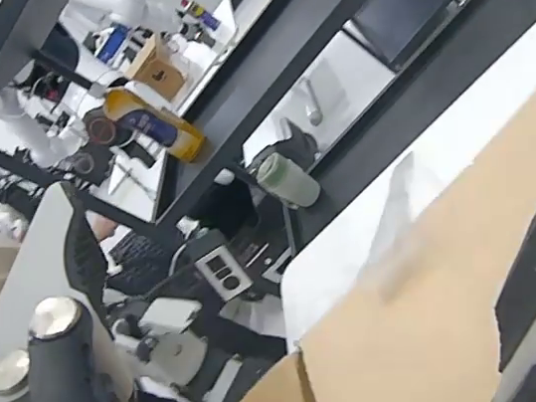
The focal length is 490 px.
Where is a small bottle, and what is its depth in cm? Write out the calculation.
Location: (278, 173)
Endpoints: (261, 163), (315, 199)
Size in the image = sqrt((315 - 261)**2 + (199 - 163)**2) = 65 px
Real size ~ 14.4 cm
Depth = focal length * real size / size in the image = 490 * 14.4 / 65 = 108.6 cm
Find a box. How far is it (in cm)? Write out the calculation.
Location: (150, 68)
Endpoints: (138, 52), (182, 86)
Size in the image = sqrt((182 - 138)**2 + (86 - 52)**2) = 56 px
Real size ~ 20.5 cm
Depth = focal length * real size / size in the image = 490 * 20.5 / 56 = 179.4 cm
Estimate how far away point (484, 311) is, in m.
0.23
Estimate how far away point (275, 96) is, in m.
0.69
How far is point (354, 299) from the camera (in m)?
0.31
